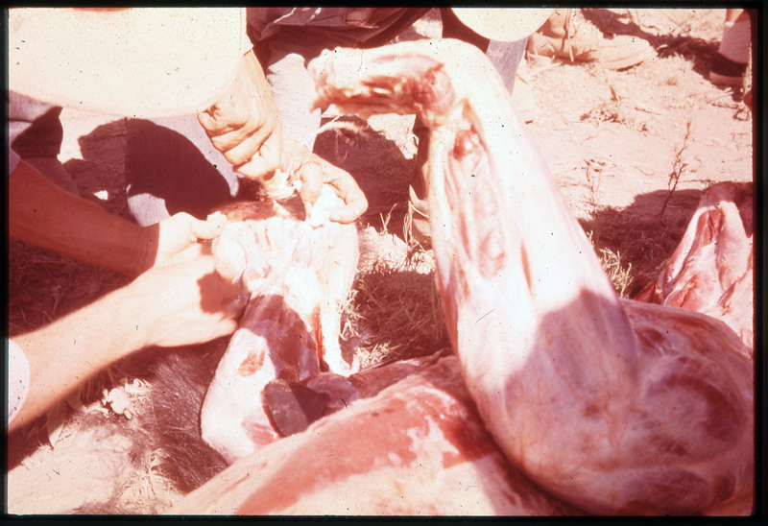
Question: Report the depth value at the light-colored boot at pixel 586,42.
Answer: 132 centimetres.

